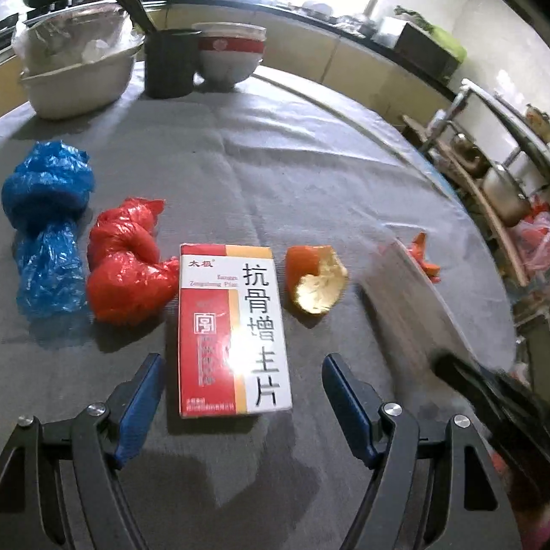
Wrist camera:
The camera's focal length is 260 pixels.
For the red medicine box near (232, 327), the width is 4.7 cm.
